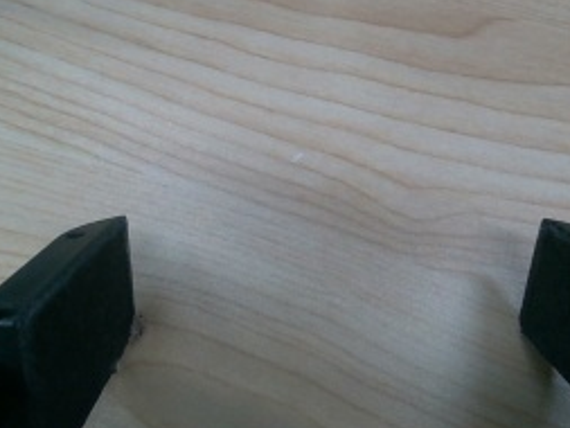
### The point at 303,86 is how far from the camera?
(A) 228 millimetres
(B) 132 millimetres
B

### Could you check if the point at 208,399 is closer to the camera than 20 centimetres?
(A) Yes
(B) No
A

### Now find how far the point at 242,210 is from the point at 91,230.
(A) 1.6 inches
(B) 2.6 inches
A

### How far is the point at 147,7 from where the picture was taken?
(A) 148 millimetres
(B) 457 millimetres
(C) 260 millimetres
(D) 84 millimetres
A

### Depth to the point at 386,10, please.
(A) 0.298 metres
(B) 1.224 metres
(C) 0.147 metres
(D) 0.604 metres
C

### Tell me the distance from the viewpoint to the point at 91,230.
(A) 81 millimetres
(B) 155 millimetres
A

